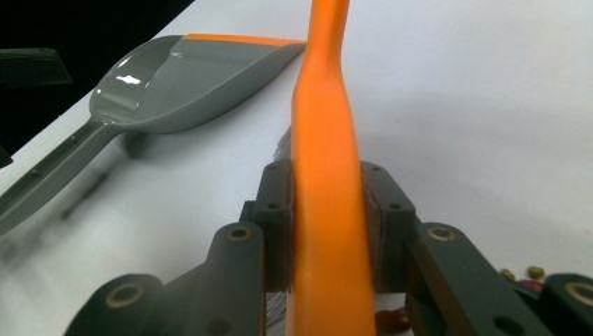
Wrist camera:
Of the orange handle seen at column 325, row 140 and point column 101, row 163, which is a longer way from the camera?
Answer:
point column 101, row 163
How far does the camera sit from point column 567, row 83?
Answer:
14.8 cm
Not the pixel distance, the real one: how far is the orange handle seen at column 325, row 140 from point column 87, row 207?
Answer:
22.5 cm
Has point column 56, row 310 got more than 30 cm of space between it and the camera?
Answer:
no
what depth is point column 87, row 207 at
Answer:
23.1 cm
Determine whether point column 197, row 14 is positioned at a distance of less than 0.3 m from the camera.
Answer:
no
